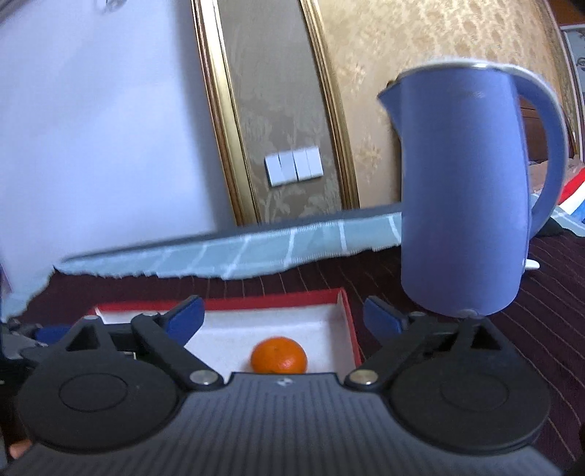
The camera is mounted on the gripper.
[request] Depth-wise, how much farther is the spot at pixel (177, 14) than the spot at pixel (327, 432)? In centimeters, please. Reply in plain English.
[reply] Close to 65.2 centimeters.
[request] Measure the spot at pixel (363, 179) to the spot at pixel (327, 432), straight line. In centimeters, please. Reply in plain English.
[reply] About 97.1 centimeters, straight-line.
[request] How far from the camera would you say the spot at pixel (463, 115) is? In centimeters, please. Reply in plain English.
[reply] Close to 16.6 centimeters.
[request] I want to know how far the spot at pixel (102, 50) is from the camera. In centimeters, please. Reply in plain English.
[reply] About 68.3 centimeters.
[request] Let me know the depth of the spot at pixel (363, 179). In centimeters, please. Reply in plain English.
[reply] About 94.2 centimeters from the camera.
